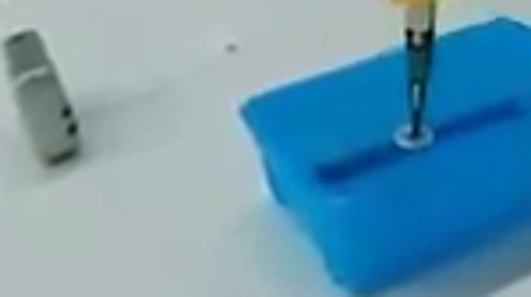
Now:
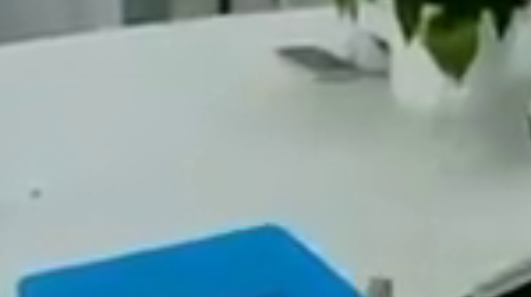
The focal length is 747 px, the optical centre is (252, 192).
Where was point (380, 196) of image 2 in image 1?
out of view
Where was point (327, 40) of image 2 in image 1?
out of view
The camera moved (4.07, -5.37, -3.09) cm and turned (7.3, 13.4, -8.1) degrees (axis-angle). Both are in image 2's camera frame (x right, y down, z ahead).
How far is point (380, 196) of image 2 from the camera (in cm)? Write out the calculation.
Same point in image 1: out of view, so can't triangulate
Depth by eye ≈ 63.1 cm
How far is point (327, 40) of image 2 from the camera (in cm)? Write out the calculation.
Same point in image 1: out of view, so can't triangulate
Depth by eye ≈ 112.2 cm
